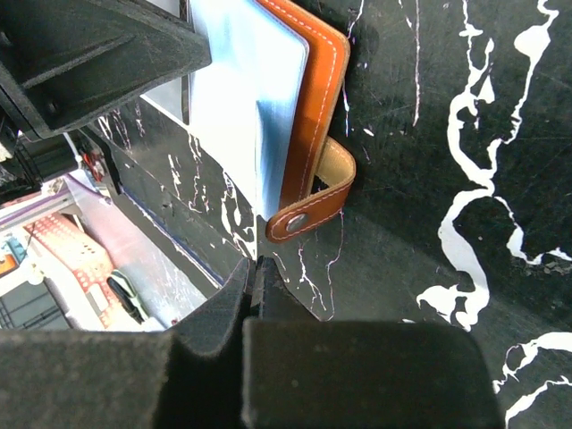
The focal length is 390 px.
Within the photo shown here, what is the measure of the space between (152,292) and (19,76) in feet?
1.792

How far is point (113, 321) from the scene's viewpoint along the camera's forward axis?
0.849 m

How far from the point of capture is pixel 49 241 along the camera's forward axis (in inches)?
32.05

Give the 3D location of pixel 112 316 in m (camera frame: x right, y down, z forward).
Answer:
(-0.386, 0.227, 0.846)

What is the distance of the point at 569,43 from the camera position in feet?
0.287

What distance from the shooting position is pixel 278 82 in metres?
0.140

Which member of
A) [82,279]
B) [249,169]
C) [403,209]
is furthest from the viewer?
[82,279]

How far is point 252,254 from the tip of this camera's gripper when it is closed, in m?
0.117

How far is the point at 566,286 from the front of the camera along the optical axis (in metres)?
0.114

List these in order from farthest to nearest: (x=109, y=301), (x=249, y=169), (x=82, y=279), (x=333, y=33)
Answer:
1. (x=109, y=301)
2. (x=82, y=279)
3. (x=249, y=169)
4. (x=333, y=33)

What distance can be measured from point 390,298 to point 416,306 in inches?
0.53

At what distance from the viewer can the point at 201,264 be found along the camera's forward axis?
0.358 meters

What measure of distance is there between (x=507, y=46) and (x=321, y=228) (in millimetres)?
113

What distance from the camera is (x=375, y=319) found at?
19.4 cm

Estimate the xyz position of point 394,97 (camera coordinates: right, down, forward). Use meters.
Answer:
(0.035, -0.038, 0.127)

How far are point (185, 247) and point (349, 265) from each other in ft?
0.740

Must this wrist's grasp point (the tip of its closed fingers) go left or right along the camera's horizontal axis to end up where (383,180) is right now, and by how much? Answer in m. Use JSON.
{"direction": "right", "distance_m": 0.048}

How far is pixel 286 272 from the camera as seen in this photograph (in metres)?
0.241

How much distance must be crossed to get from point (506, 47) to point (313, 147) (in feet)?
0.230

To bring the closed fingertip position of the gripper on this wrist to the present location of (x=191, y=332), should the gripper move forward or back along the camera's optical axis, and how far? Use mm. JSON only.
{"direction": "back", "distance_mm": 75}

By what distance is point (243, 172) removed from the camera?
185 mm

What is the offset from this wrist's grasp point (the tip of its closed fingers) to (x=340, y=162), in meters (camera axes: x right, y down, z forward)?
(0.033, -0.040, 0.004)

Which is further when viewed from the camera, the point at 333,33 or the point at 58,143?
the point at 58,143

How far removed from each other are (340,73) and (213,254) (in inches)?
9.18

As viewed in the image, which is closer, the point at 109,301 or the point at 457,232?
the point at 457,232

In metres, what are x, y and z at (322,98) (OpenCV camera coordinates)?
(0.012, -0.040, 0.135)

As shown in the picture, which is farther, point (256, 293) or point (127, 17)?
point (127, 17)
